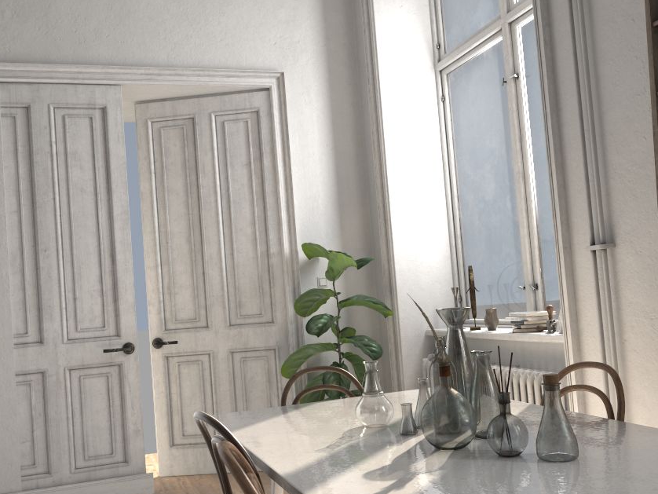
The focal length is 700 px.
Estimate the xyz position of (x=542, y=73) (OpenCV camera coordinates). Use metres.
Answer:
(1.01, -0.82, 3.36)

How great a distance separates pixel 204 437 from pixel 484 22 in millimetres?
3570

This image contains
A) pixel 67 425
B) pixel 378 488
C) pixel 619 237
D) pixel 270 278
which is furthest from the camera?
pixel 270 278

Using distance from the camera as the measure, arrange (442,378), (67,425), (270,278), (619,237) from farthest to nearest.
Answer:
(270,278) > (67,425) > (619,237) > (442,378)

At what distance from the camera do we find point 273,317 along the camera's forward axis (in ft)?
16.8

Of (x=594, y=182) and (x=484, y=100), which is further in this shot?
(x=484, y=100)

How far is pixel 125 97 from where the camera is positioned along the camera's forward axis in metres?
5.17

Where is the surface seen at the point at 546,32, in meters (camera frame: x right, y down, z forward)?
(1.01, -0.99, 3.29)

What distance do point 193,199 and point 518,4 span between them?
8.53 feet

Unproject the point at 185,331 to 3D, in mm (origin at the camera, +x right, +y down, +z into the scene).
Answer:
(-1065, 630, 5126)

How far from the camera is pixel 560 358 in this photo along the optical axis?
3.76 m

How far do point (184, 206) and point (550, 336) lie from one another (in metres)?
2.81

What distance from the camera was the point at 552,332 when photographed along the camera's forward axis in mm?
3794

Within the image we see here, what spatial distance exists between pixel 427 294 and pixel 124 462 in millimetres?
2417

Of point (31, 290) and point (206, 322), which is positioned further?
point (206, 322)

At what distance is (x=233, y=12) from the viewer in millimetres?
5161

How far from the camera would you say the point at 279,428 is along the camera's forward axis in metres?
2.45

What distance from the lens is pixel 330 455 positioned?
6.45 ft

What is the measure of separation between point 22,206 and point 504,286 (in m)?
3.23

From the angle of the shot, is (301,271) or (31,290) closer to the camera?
(31,290)

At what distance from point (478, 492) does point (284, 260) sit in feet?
12.0

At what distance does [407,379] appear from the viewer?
4954 millimetres

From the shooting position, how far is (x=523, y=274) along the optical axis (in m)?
4.43
